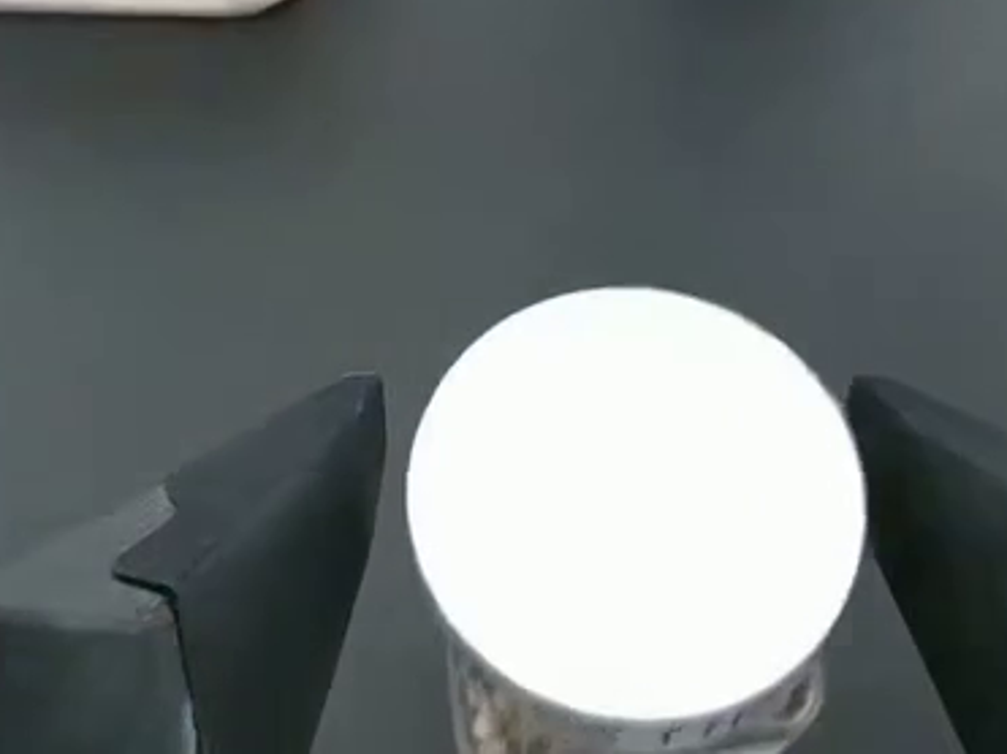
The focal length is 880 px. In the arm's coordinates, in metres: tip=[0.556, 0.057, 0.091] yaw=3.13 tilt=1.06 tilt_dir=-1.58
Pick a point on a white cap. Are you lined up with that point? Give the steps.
White cap: at (639, 497)
Going straight down, the gripper lands at: (615, 427)
Gap right in the image ≈ -0.001 m
Gap up in the image ≈ -0.019 m
Image right, in the arm's axes = (cos(yaw), sin(yaw)) = (cos(3.13), sin(3.13)) = (-1.000, 0.012)
Image up, in the arm's axes = (-sin(yaw), cos(yaw)) = (-0.012, -1.000)
Move = gap right · image right + gap up · image up = -0.001 · (-1.000, 0.012) + (-0.019) · (-0.012, -1.000) = (0.001, 0.019) m
Goal = tip + move = (0.556, 0.057) + (0.001, 0.019) = (0.557, 0.076) m
Distance to move = √(0.001² + 0.019²) = 0.019 m
Lined up (within 0.02 m)? 0.019 < 0.02, so yes
